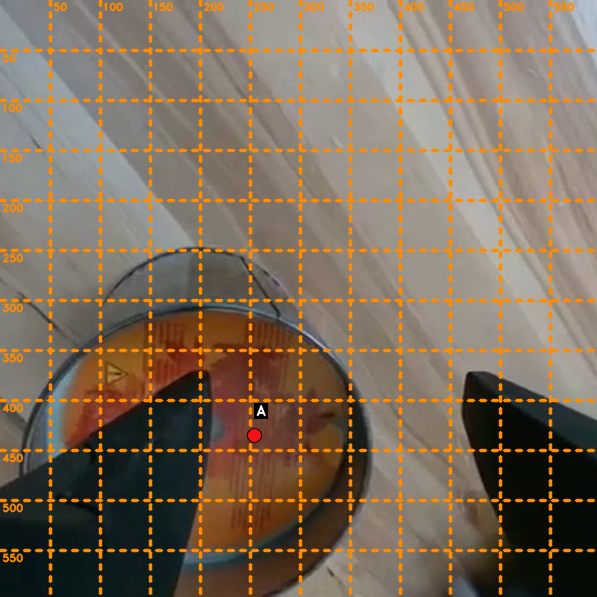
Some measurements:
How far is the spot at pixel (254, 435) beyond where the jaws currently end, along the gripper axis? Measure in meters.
0.017

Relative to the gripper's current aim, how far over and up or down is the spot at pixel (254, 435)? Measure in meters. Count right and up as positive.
(-0.021, -0.023)

